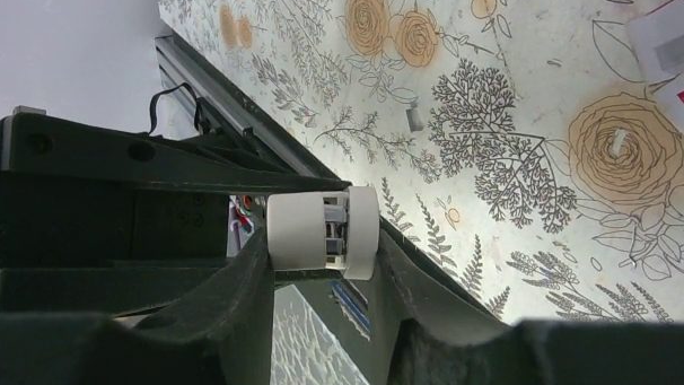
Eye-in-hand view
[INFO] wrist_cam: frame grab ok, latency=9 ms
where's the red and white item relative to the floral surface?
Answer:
It's on top of the floral surface, at the right edge of the view.
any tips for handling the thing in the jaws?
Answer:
Keep a light, steady grip on it, since its middle has an open section that could be delicate.
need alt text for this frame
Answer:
Black gripper holding a small rounded white object near a table covered in a floral print.
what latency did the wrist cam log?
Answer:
9 ms
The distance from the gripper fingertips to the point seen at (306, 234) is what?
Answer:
The fingertips are 23mm from the point seen at (306, 234).
